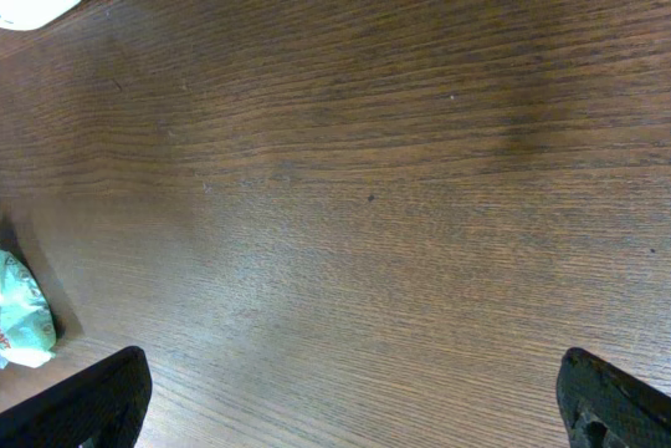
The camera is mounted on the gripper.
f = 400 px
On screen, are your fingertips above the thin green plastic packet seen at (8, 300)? no
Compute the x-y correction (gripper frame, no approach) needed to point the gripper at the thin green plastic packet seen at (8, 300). left 12.1 inches and down 5.6 inches
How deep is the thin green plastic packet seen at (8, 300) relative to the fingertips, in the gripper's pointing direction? 8.8 inches
